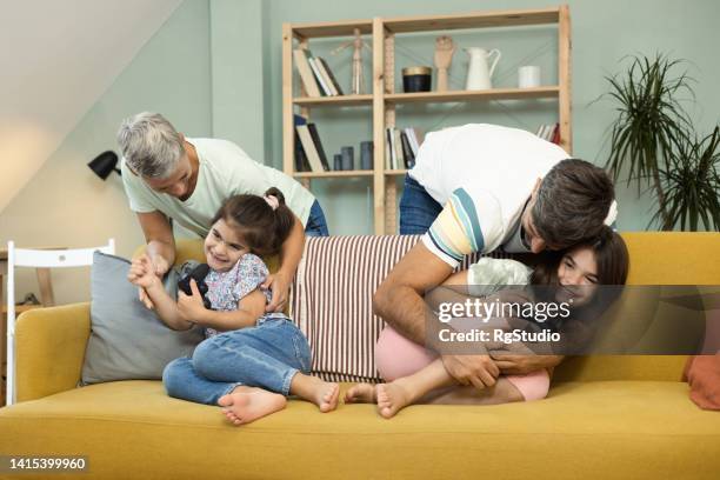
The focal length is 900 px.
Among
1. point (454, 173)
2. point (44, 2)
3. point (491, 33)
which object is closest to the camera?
point (454, 173)

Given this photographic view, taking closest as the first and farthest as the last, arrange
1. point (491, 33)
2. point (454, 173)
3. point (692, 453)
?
point (692, 453) < point (454, 173) < point (491, 33)

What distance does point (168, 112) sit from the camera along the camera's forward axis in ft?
17.3

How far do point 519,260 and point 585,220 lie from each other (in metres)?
0.39

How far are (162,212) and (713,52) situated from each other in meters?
3.34

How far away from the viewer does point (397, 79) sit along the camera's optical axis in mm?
5035

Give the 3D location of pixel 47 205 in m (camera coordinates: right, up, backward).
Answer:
(-1.83, 0.20, -5.24)

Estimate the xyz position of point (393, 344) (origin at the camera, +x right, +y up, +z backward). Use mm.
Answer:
(82, -255, -2193)

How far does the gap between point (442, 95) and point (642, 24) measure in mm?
1152

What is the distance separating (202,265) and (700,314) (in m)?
1.32

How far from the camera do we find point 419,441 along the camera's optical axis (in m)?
1.84

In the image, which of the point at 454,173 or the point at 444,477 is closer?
the point at 444,477

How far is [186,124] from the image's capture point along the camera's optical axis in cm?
522

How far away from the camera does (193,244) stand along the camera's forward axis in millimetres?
2705

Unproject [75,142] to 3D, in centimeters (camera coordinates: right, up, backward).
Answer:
(-167, 57, -525)

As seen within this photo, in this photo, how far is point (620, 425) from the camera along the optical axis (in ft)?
5.99

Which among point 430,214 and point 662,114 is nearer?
point 430,214

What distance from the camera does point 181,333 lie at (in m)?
2.48

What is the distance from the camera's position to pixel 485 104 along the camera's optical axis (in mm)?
4918

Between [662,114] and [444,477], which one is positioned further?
[662,114]

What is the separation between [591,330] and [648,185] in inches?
102

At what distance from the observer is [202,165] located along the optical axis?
2.45m

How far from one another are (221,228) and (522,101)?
288 cm
